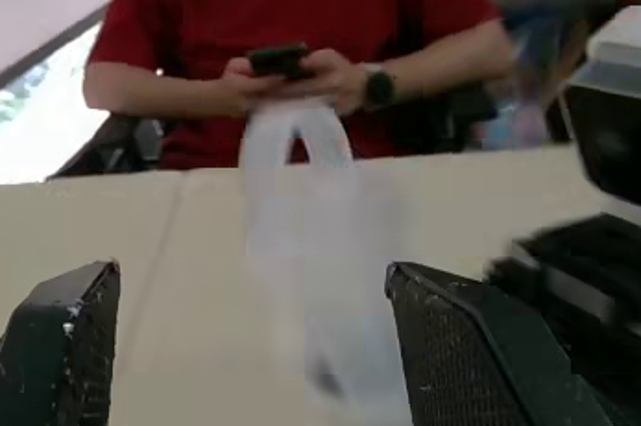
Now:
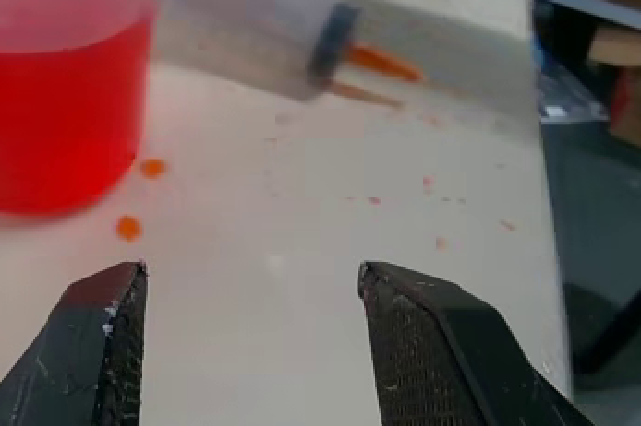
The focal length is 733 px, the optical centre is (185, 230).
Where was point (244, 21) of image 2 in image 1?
out of view
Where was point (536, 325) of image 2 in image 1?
out of view
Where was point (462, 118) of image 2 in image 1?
out of view
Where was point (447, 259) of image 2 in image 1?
out of view
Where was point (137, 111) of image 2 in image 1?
out of view
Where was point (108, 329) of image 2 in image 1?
on the gripper
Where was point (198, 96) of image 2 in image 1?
out of view
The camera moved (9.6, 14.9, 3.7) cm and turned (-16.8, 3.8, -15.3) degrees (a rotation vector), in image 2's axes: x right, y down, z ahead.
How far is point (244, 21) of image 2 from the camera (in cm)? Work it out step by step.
Match in image 1: out of view, so can't triangulate
Depth by eye ≈ 34.7 cm
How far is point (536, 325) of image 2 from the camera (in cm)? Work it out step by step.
Match in image 1: out of view, so can't triangulate
Depth by eye ≈ 24.7 cm
